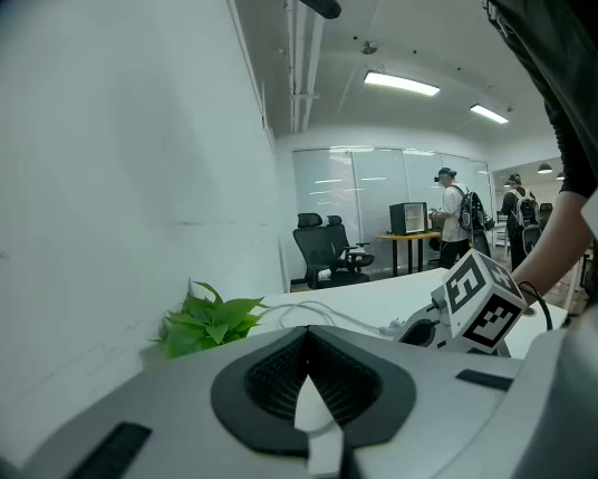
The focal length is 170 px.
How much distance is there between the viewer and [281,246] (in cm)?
219.6

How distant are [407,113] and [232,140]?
3966mm

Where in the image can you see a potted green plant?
[206, 321]

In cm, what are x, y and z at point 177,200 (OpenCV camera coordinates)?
(-23.6, -7.8, 28.6)

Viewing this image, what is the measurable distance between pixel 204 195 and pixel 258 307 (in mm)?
417

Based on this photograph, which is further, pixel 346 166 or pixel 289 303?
pixel 346 166

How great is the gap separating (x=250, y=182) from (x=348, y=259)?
1.744 m

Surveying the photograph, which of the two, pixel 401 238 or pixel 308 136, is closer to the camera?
pixel 401 238

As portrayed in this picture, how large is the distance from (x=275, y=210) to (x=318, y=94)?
1.634 m

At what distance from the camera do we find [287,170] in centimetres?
277.0

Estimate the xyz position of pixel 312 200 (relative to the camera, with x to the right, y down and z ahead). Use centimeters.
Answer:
(23.9, -67.7, 286.1)

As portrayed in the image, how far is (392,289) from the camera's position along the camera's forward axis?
0.597 m

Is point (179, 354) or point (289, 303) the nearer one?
point (179, 354)

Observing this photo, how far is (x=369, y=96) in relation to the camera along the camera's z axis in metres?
2.512

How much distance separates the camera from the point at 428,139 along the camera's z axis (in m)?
2.790

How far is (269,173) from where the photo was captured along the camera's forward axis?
1.704 metres

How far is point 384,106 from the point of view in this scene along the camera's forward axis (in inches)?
105.60

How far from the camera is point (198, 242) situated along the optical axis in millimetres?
344
